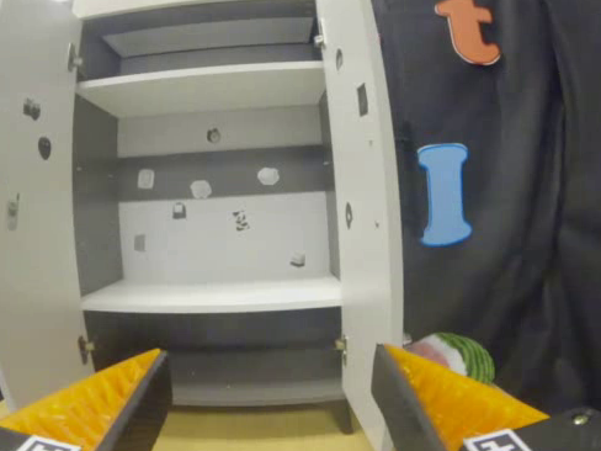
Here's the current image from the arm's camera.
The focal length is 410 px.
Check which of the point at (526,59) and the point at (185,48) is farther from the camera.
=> The point at (526,59)
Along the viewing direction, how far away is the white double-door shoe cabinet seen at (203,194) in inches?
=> 34.2 inches
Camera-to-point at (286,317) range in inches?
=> 37.6 inches
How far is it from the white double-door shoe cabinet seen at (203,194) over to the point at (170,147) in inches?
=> 5.7 inches
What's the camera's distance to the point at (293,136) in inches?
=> 35.0 inches
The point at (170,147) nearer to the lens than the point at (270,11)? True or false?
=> False
